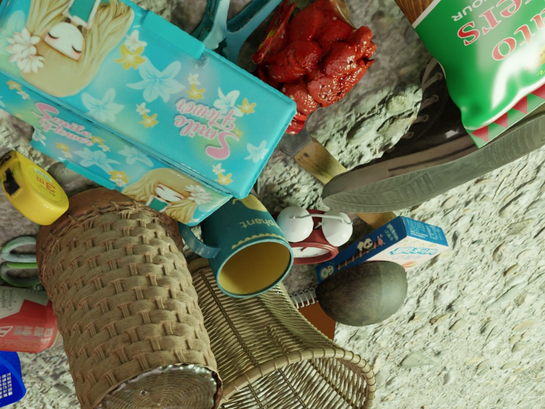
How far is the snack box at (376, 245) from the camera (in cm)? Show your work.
Opposite edges: (318, 282), (441, 228)
Physical span: about 17.6 cm
Apparent span = sqrt((441 - 318)^2 + (282 - 228)^2) = 134 px
Focal length: about 580 px
Distance from the camera = focal length * physical span / apparent span = 580 * 17.6 / 134 = 76.2 cm
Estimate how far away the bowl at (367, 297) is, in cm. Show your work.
Opposite edges: (319, 305), (406, 277)
Physical span: about 11.9 cm
Apparent span = sqrt((406 - 319)^2 + (305 - 277)^2) = 91 px
Distance from the camera = focal length * physical span / apparent span = 580 * 11.9 / 91 = 75.8 cm
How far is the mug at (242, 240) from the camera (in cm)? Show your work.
Opposite edges: (217, 209), (266, 291)
Physical span: about 10.1 cm
Apparent span = sqrt((266 - 217)^2 + (291 - 209)^2) = 96 px
Distance from the camera = focal length * physical span / apparent span = 580 * 10.1 / 96 = 61.0 cm
